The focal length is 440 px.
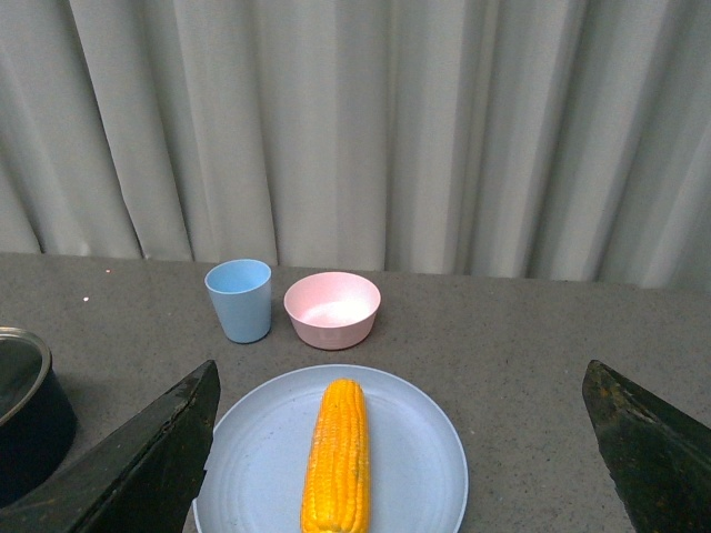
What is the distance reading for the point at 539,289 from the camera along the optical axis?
0.660 m

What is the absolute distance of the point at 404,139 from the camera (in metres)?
0.616

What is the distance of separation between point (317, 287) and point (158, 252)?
30.0 cm

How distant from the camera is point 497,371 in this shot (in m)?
0.505

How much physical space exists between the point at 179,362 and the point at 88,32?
41.2 centimetres

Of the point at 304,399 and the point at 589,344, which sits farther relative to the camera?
the point at 589,344

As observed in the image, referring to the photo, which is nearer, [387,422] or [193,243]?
[387,422]

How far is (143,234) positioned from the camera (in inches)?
27.61

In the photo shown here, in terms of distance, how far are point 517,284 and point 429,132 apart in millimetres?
265

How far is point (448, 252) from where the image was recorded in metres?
0.680

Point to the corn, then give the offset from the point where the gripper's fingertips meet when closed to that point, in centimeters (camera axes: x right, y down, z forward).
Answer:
(337, 459), offset (-2.3, 12.5, 24.6)

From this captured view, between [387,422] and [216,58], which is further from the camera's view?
[216,58]

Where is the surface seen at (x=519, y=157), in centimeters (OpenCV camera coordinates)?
(22.3, -15.7, 60.3)

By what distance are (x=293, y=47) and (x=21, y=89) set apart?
37.4 cm

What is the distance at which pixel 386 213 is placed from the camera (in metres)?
0.674

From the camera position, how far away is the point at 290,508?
35.7 cm

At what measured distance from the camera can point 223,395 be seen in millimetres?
475

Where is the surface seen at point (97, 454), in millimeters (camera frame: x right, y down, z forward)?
(-41, 29, 69)
